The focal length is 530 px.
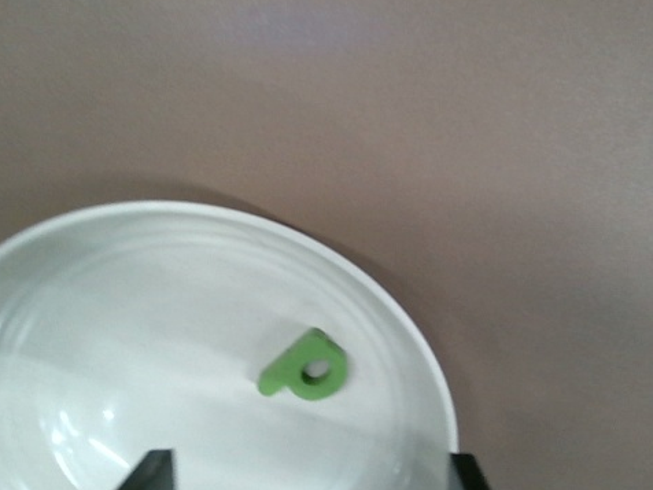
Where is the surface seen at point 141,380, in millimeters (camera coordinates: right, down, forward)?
(-72, 53, 208)

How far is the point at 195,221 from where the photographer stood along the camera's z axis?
17.4 cm

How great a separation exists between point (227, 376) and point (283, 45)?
122 millimetres

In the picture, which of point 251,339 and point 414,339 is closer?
point 414,339

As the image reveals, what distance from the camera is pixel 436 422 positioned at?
0.620 feet

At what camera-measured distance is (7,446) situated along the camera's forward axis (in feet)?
0.695

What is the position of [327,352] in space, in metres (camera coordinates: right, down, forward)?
(0.000, 0.040, 0.195)

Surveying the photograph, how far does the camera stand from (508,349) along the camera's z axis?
20.3 centimetres

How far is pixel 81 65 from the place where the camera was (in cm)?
18.1

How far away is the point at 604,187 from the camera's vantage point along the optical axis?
184 mm

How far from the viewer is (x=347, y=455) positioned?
0.213 m

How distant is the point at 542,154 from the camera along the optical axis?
0.598ft

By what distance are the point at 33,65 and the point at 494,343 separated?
0.625 feet

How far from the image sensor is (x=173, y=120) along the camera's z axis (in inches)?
7.28

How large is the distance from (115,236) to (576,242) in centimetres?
16.2

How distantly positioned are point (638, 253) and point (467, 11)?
10.6cm

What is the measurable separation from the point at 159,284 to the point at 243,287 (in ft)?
0.100

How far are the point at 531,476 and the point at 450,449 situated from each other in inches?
2.46

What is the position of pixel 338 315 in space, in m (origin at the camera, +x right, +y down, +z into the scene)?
(0.004, 0.026, 0.193)
